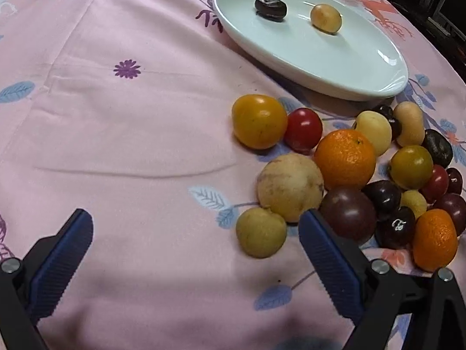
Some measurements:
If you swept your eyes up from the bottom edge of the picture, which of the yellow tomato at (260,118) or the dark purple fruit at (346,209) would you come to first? the dark purple fruit
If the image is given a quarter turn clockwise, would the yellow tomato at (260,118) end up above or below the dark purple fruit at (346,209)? above
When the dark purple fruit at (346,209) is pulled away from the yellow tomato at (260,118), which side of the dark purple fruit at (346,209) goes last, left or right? left
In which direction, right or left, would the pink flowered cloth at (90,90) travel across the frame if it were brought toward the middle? right
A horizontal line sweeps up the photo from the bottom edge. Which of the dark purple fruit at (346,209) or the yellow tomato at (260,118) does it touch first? the dark purple fruit
